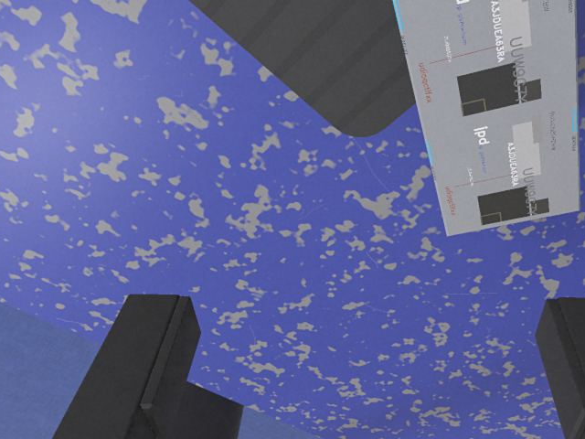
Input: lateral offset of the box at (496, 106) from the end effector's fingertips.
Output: right 43 mm
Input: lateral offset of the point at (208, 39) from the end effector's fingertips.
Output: left 70 mm
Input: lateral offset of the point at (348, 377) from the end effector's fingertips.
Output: left 13 mm
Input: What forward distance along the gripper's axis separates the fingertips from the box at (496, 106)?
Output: 102 mm
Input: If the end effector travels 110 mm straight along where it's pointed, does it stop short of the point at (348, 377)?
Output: yes
